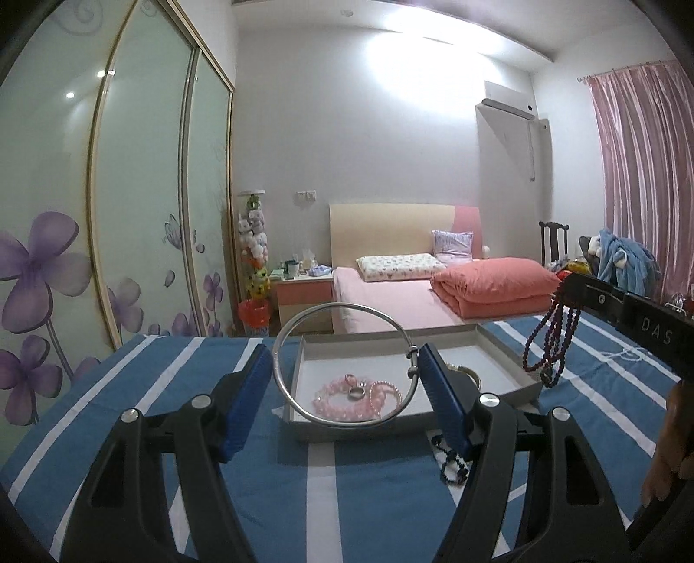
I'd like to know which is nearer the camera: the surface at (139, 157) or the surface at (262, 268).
surface at (139, 157)
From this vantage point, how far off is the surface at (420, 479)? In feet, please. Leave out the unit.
0.6
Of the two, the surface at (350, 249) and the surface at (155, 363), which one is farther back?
surface at (350, 249)
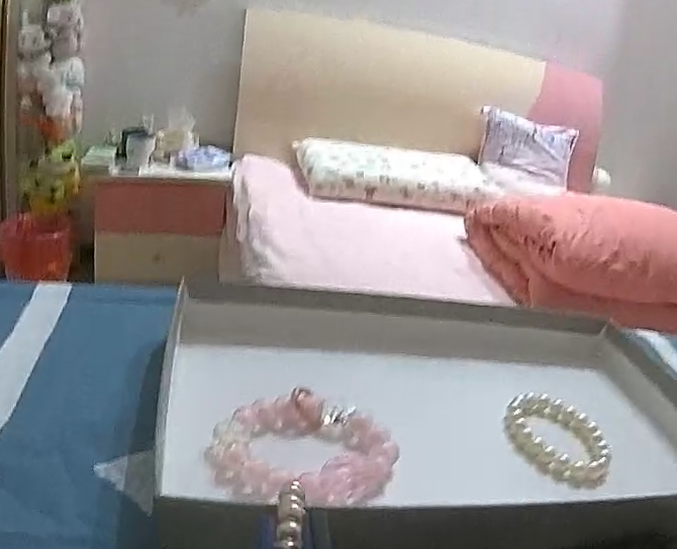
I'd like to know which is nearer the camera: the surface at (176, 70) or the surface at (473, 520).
surface at (473, 520)
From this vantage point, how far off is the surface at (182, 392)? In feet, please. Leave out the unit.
1.1
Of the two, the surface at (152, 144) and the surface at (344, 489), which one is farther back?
surface at (152, 144)
